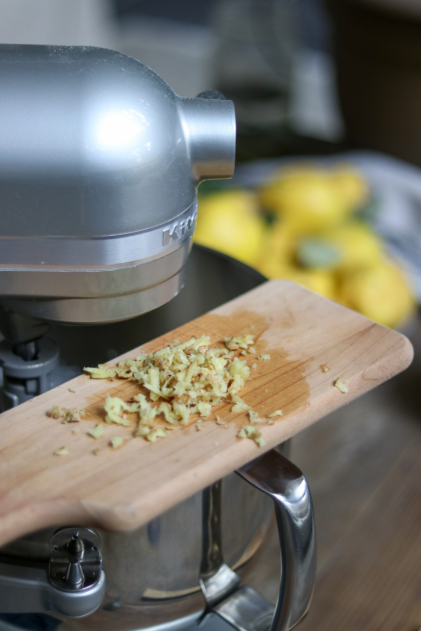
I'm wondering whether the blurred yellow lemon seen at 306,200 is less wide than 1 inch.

No.

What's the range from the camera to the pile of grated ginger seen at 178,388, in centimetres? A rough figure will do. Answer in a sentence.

The camera sees the pile of grated ginger seen at 178,388 at a depth of 52 centimetres.

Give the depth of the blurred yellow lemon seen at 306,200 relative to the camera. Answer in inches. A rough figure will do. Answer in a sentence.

From the viewpoint of this photo, the blurred yellow lemon seen at 306,200 is 35 inches away.

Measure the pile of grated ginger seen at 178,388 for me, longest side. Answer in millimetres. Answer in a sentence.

The true length of the pile of grated ginger seen at 178,388, not its pixel size, is 131 millimetres.

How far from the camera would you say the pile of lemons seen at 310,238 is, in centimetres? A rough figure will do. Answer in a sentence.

The pile of lemons seen at 310,238 is at a depth of 85 centimetres.

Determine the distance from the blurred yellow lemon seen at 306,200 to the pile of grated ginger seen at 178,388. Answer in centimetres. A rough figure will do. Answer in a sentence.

The Euclidean distance from the blurred yellow lemon seen at 306,200 to the pile of grated ginger seen at 178,388 measures 41 centimetres.

